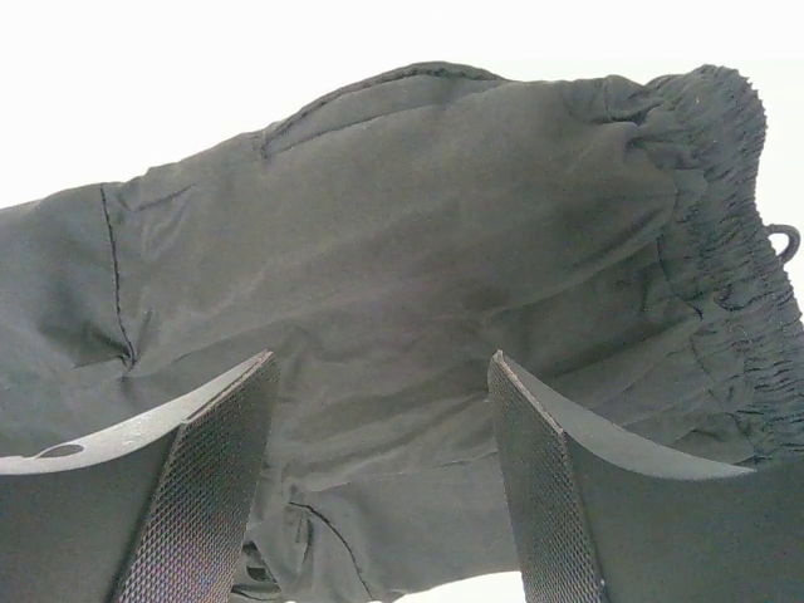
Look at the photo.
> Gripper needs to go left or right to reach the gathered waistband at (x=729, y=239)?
right
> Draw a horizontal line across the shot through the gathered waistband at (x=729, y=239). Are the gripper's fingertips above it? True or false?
false
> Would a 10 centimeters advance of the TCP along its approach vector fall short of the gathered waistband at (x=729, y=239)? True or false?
false
